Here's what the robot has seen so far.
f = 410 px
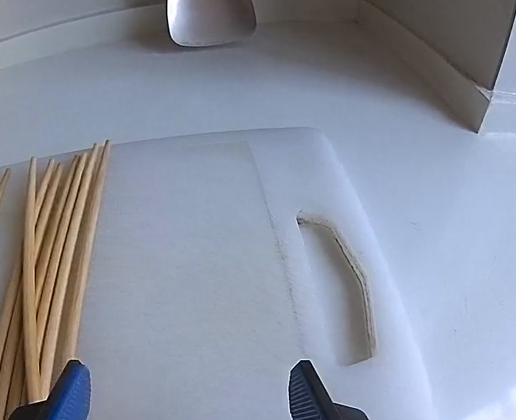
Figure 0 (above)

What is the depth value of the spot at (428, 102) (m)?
around 0.378 m
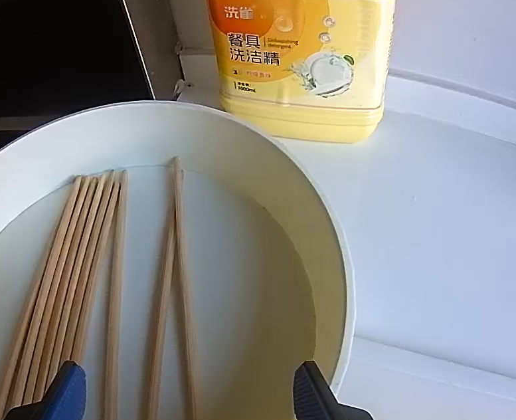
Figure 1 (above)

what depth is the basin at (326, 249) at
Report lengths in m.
around 0.213 m
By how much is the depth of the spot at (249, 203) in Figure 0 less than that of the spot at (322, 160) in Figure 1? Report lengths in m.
0.092 m
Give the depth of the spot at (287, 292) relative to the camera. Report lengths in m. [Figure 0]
around 0.205 m
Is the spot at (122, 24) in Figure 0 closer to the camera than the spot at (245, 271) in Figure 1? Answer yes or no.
no
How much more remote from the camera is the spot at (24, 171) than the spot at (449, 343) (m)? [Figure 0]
around 0.069 m
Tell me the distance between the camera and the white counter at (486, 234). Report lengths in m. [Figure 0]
around 0.258 m
